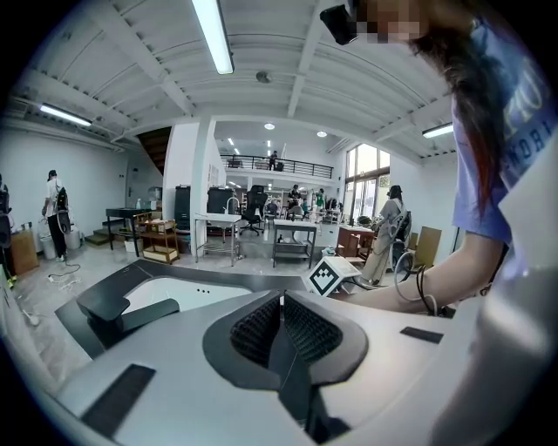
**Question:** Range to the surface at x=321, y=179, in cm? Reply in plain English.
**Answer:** The depth of the surface at x=321, y=179 is 477.1 cm.

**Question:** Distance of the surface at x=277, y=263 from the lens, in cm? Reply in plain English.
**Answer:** Relative to the camera, the surface at x=277, y=263 sits at a depth of 240.9 cm.

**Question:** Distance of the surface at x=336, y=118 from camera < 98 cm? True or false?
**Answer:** False

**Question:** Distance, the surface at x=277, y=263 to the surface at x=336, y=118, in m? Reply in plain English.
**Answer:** The surface at x=336, y=118 lies at a distance from the surface at x=277, y=263 of about 3.047 m.

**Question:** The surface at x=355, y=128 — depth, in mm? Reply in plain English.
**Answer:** The range from the camera to the surface at x=355, y=128 is 2125 mm.

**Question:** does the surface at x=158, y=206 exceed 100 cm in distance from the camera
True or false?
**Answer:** True

